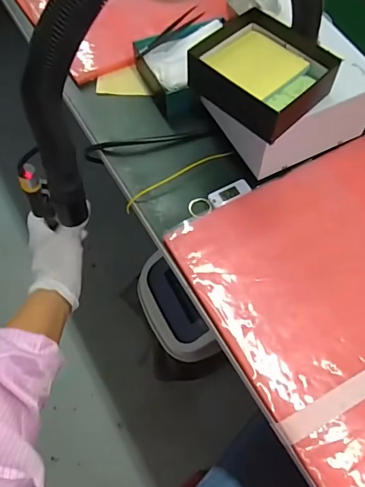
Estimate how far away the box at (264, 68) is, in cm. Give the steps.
Edge pixels: (205, 37), (310, 110)
Actual span: about 12.0 cm
Apparent span = sqrt((310 - 205)^2 + (110 - 37)^2) = 128 px
Focal length: about 410 px
Distance = focal length * actual span / apparent span = 410 * 12.0 / 128 = 38.4 cm
